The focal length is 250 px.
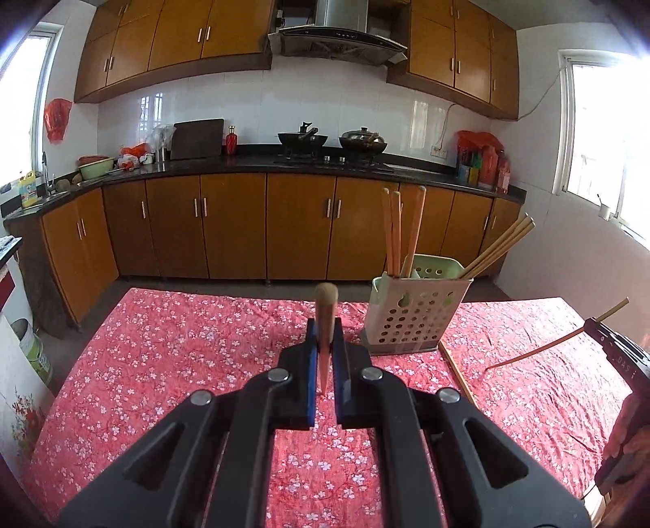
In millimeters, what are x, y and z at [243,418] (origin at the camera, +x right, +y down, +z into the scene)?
(-21, 39, 53)

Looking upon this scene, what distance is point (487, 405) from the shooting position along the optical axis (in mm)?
255

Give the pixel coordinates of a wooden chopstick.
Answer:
[326, 309]

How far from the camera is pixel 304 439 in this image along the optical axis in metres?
0.223

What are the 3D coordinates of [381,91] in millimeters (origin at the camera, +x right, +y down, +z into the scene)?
(431, -1302, 1505)

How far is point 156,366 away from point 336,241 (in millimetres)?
1259

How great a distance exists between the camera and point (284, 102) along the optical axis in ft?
4.861

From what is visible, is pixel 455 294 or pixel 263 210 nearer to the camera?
pixel 455 294

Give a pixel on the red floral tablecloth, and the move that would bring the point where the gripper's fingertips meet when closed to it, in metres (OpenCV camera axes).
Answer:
(183, 349), offset (-0.204, 0.089, 0.177)

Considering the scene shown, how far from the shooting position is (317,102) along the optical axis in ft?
4.955

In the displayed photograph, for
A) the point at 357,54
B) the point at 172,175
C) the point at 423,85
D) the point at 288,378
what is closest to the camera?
the point at 288,378

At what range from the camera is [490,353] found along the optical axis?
1.149 feet

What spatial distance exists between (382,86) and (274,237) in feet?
4.563

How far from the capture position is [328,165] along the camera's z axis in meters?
1.305

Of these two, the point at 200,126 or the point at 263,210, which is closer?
the point at 263,210

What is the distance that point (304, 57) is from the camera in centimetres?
132.5

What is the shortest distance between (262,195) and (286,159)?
0.339 m

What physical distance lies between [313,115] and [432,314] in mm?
1693

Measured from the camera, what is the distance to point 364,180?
1295 mm

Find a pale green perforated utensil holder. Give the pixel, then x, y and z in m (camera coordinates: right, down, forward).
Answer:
(414, 309), at (0.118, 0.057, 0.306)
